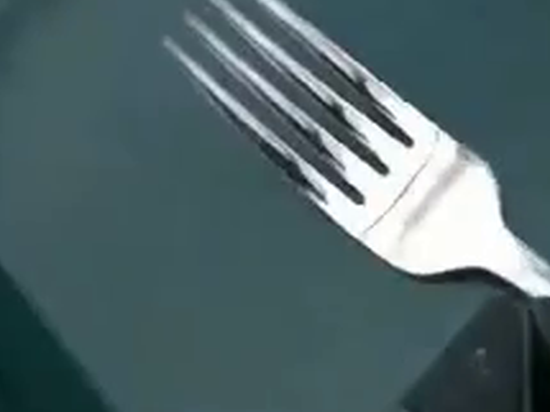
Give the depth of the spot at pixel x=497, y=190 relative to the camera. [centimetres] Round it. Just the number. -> 15
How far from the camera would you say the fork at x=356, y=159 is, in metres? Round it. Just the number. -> 0.16
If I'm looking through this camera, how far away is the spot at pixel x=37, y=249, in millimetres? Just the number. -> 178
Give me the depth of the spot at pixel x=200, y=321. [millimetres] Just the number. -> 161
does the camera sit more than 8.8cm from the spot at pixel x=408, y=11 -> Yep.
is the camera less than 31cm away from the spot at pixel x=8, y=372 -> Yep.
